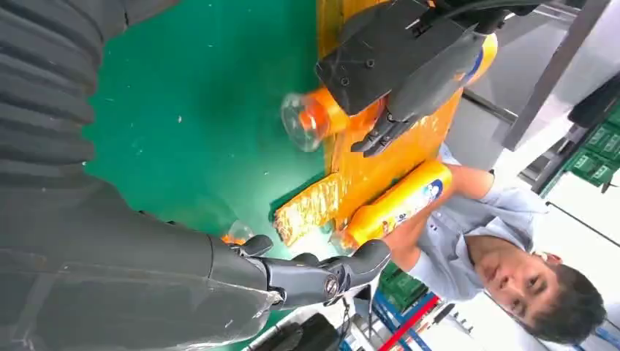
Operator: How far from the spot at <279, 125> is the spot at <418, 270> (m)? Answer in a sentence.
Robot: The 3D distance between the spot at <418, 270> and the spot at <279, 125> comes to 0.692 metres.
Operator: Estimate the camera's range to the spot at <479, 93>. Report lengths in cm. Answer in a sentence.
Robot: Seen from the camera, the spot at <479, 93> lies at a depth of 113.0 centimetres.
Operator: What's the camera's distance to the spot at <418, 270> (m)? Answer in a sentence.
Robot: The distance from the camera to the spot at <418, 270> is 0.882 metres.
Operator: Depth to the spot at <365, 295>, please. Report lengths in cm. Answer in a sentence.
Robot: The spot at <365, 295> has a depth from the camera of 109.8 centimetres.
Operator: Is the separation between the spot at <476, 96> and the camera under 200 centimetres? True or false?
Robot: true
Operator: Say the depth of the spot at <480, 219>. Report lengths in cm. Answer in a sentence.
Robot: The camera is separated from the spot at <480, 219> by 78.8 centimetres.
